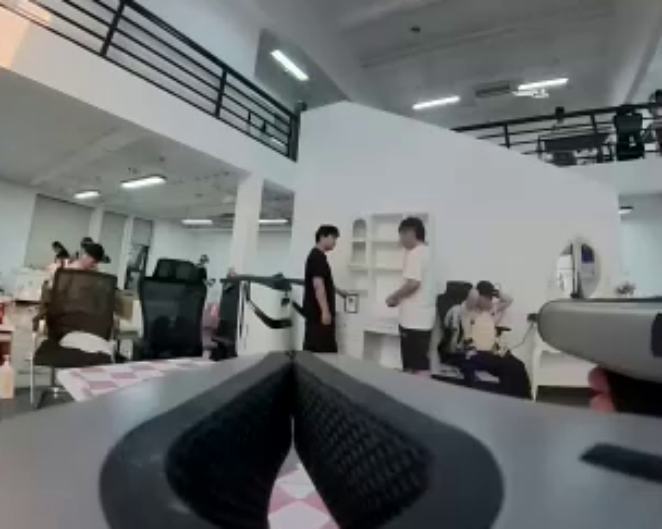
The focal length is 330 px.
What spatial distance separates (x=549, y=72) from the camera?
6.10m

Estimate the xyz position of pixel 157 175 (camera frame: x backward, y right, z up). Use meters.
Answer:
(-4.097, -2.431, 1.192)

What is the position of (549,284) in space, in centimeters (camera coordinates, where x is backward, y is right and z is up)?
(-319.7, 224.5, -27.7)

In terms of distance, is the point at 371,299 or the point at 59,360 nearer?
the point at 59,360

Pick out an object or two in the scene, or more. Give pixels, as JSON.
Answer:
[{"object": "checked cloth", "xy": [305, 521]}]

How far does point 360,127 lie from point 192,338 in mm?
3334

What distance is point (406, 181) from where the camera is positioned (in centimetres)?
382.3

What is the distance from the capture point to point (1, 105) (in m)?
2.28

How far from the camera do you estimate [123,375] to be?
0.95 m

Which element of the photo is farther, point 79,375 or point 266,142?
point 266,142

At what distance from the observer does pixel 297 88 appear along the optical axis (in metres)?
6.58

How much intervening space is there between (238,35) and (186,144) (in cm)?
216.9

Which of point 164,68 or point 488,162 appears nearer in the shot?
point 164,68

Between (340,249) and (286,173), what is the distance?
4.471 feet

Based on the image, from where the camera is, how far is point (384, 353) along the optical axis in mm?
3816

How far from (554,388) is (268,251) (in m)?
5.43

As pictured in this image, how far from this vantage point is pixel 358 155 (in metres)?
4.12

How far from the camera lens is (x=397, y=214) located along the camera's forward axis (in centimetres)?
380.0
